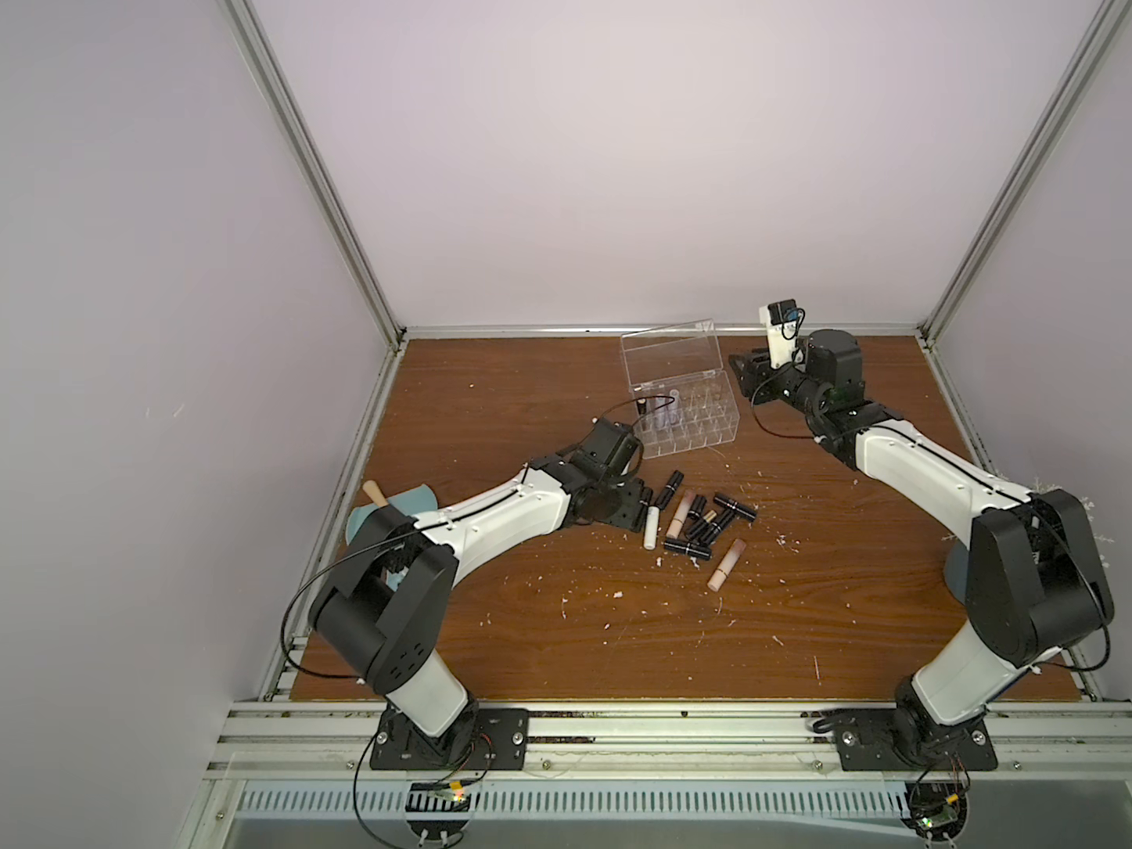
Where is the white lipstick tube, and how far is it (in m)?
(651, 529), 0.931 m
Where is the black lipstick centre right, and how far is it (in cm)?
(706, 538), 91.7 cm
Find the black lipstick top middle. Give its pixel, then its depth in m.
(676, 479), 0.987 m
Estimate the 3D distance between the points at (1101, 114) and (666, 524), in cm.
92.7
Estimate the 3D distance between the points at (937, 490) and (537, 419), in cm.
73.1
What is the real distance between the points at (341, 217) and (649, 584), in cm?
84.2
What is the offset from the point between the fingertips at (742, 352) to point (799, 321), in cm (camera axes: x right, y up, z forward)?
5.1, 3.6, -12.9
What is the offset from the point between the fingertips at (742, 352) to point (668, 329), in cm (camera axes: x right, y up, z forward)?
-10.8, 4.8, 13.7
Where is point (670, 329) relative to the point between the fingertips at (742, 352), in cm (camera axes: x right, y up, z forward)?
-10.5, 4.9, 14.1
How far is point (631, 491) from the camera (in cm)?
81.8
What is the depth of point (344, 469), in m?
1.092
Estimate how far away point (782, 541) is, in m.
0.930
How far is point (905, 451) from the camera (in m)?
0.594
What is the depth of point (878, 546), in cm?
92.2
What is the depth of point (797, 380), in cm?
76.8
